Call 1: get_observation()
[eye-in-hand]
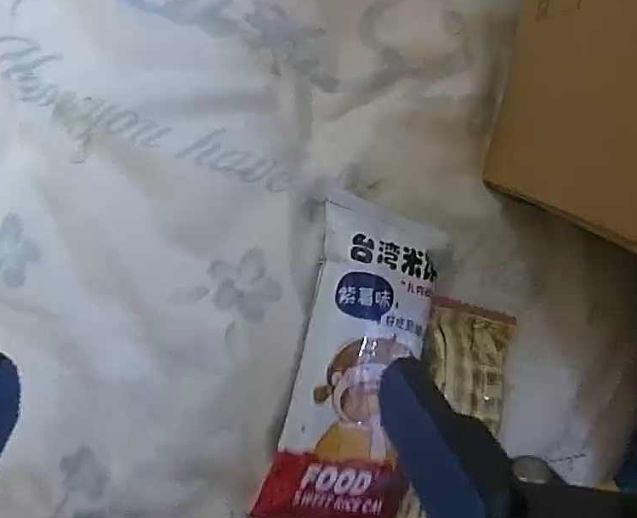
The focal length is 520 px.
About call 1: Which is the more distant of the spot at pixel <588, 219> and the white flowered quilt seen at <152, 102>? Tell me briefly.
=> the white flowered quilt seen at <152, 102>
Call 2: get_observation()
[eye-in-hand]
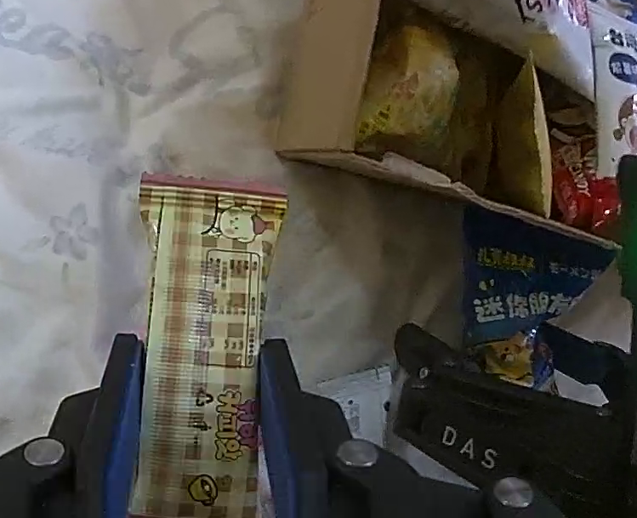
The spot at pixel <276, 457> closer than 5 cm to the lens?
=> nope
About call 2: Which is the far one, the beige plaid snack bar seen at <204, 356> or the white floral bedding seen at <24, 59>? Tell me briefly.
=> The white floral bedding, by depth.
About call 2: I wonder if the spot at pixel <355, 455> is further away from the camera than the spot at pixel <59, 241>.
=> nope
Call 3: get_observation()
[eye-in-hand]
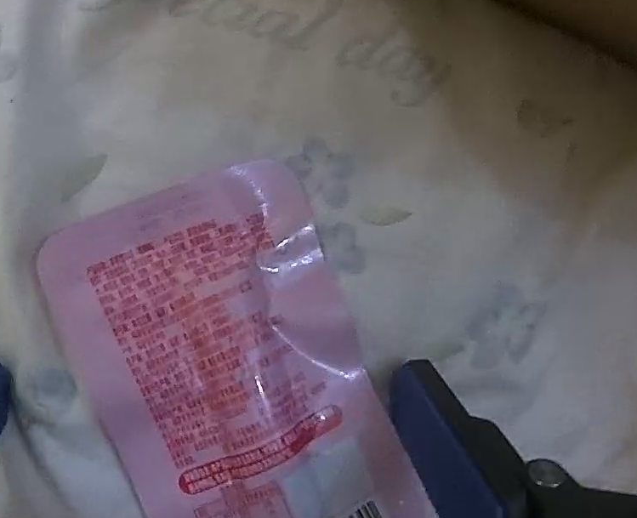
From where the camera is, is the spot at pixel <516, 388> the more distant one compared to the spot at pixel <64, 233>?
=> yep
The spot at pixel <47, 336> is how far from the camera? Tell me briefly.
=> It's roughly 9.8 cm from the lens.
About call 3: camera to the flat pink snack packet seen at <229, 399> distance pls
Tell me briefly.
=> I'd estimate 10.6 cm.
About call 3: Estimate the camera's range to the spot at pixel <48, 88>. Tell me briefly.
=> Its depth is about 10.0 cm.
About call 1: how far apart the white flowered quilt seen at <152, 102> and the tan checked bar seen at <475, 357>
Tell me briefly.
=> approx 13.4 cm
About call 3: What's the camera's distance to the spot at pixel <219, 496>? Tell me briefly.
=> About 10.3 cm.
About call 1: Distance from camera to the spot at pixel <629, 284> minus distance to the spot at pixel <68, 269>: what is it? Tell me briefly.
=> 4.7 cm more distance.
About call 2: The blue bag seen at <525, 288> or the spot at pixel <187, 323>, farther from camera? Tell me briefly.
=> Probably the blue bag seen at <525, 288>.
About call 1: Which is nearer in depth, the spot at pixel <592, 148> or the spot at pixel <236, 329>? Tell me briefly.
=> Closer: the spot at pixel <592, 148>
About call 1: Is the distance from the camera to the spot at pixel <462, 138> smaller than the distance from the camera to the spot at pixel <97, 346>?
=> nope
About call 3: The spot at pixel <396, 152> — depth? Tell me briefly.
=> Roughly 11.9 cm from the viewpoint.
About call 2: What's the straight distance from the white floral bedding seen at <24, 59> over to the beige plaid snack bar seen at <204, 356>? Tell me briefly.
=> About 17.6 cm.
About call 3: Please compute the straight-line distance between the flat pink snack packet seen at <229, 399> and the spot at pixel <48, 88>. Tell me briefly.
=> It comes to 7.9 cm.
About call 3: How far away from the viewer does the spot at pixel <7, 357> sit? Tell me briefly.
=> The depth is 9.5 cm.
